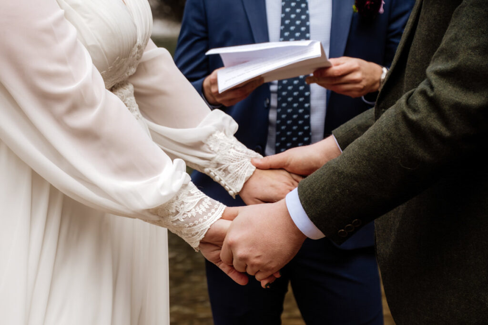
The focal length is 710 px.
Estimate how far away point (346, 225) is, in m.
1.296
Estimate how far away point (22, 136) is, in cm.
120.0
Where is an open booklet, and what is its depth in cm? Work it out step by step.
Pixel: (269, 61)
Endpoints: (217, 72), (324, 54)
Apparent size = √((324 - 217)² + (72 - 54)²) = 109 px
Actual size ≈ 23.7 cm
Distance = focal length × actual size / apparent size = 710 × 23.7 / 109 = 154.4 cm
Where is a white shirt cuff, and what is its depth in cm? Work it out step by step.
Pixel: (301, 216)
Endpoints: (287, 194), (316, 239)
Apparent size = √((316 - 287)² + (239 - 194)²) = 54 px
Actual size ≈ 10.1 cm
Distance = focal length × actual size / apparent size = 710 × 10.1 / 54 = 132.8 cm
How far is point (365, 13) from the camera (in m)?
1.699
